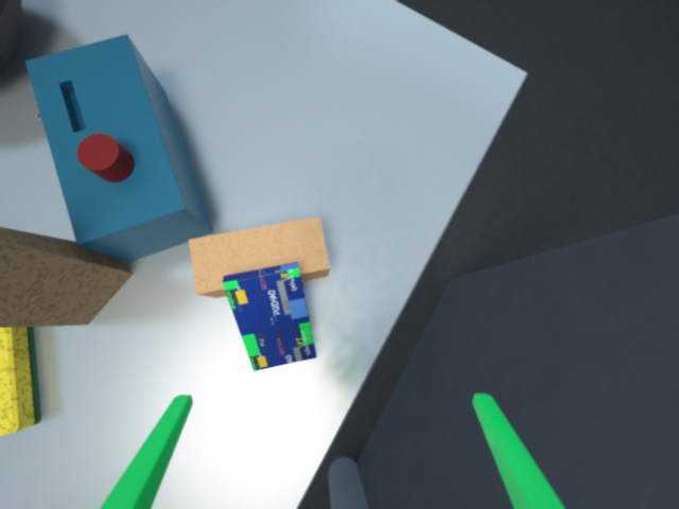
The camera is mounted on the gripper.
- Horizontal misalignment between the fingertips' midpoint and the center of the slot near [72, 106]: 245 mm
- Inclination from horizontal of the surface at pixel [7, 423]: 2 deg
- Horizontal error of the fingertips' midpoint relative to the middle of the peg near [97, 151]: 191 mm
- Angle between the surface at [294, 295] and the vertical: 49 deg
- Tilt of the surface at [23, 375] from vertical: 1 deg
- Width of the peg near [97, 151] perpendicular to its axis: 25 mm
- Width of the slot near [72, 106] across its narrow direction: 8 mm
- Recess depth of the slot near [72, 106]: 11 mm
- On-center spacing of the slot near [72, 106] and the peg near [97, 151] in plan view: 55 mm
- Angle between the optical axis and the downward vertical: 11 deg
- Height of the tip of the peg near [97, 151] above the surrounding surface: 20 mm
